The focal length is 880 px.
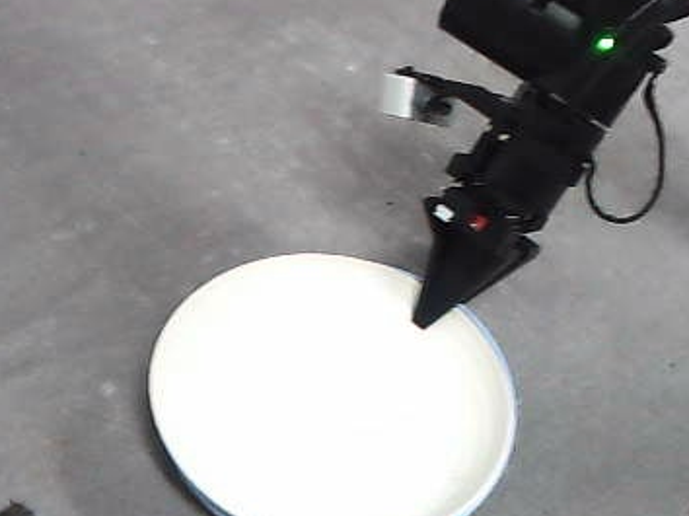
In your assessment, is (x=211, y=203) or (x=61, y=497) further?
(x=211, y=203)

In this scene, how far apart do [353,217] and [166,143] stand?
15.8 cm

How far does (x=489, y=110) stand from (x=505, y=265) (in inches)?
3.71

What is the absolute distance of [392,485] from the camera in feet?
1.549

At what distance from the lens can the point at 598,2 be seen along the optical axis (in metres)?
0.460

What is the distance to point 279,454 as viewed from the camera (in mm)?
477

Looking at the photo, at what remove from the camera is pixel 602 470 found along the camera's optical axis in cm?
51.3

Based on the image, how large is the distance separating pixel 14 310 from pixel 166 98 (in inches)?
10.01

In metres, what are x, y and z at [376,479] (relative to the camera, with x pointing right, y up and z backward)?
(0.017, -0.121, -0.473)

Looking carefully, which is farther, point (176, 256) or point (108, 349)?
point (176, 256)

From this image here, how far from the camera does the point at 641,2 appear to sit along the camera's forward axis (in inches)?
17.63

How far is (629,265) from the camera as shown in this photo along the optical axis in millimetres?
655

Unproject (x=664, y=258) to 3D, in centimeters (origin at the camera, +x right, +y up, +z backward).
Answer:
(24.3, 0.0, -66.7)

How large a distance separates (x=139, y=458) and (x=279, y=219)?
0.733 feet

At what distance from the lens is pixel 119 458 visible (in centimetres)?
47.5

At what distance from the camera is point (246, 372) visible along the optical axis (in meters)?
0.513

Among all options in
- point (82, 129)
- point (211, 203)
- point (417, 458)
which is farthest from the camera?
point (82, 129)

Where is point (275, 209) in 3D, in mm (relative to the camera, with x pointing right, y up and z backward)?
(-50, 35, -648)

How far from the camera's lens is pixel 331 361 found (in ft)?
1.736

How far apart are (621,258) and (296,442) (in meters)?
0.312

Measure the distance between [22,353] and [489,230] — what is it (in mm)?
283

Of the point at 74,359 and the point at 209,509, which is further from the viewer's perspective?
the point at 74,359

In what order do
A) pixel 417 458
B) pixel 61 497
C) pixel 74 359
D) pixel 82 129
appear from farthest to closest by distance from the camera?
pixel 82 129 > pixel 74 359 > pixel 417 458 > pixel 61 497
